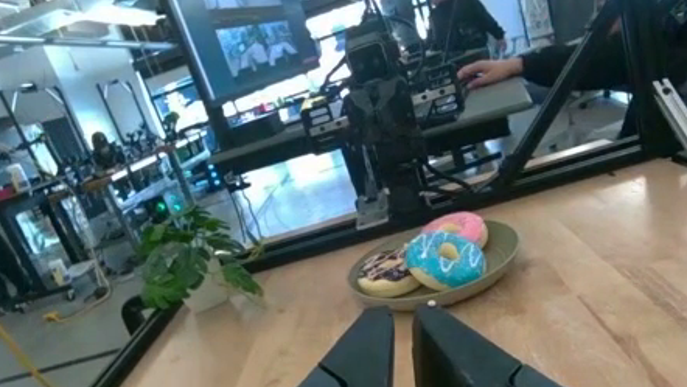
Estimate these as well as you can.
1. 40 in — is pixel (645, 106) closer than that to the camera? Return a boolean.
True
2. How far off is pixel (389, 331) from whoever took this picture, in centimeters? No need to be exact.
Roughly 9 cm.
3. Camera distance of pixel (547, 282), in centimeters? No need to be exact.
Roughly 47 cm.
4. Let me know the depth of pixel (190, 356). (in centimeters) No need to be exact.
The camera is 57 cm from pixel (190, 356).
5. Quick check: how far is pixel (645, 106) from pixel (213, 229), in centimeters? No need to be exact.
About 62 cm apart.
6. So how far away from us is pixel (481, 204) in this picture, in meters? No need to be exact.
The camera is 0.73 m from pixel (481, 204).
